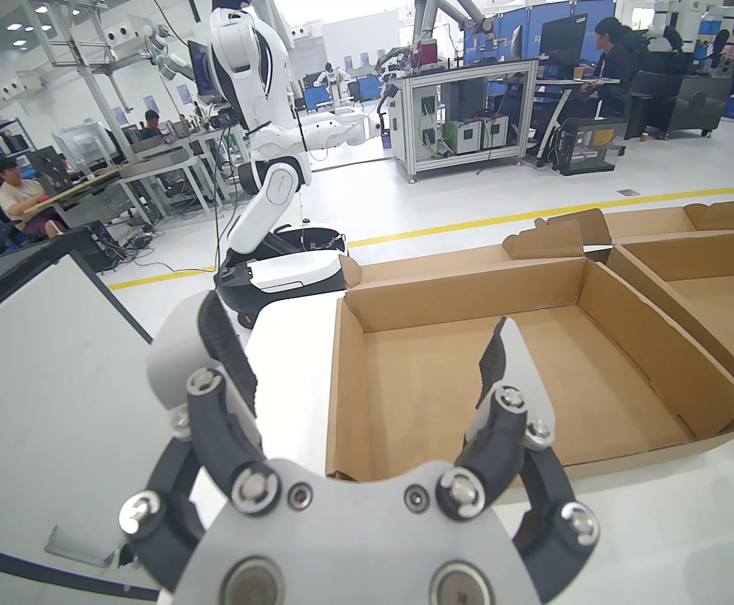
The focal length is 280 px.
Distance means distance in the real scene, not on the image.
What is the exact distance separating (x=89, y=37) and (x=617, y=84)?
6005 millimetres

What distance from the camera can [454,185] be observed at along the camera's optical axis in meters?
2.510

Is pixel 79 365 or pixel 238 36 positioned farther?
pixel 238 36

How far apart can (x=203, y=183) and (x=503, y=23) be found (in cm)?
356.4

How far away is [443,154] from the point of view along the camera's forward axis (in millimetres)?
2758

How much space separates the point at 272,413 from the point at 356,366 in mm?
119

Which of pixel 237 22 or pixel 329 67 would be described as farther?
pixel 329 67

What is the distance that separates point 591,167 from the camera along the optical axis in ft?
7.747

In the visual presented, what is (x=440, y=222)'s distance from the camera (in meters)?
2.053

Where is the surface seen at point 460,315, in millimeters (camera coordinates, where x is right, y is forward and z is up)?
(139, 368, -13)

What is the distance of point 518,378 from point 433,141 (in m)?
3.192

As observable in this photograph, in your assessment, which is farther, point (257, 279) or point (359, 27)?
point (359, 27)

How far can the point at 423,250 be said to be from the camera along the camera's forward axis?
1817mm

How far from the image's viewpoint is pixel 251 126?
0.927m

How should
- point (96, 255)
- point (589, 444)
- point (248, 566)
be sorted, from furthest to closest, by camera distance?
point (96, 255), point (589, 444), point (248, 566)

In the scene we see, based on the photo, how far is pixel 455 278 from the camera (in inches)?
13.73

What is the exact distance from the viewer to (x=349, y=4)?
3.796m

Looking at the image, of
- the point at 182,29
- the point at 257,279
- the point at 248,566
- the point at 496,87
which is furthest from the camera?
the point at 182,29

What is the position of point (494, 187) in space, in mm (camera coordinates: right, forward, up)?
(1208, 2363, 1043)

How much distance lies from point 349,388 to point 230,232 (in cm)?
132.8

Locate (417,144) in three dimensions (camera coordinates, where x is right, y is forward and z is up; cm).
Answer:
(60.2, 269.3, 160.9)

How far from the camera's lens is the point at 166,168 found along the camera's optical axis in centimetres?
273.7

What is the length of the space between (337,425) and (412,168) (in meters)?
2.969
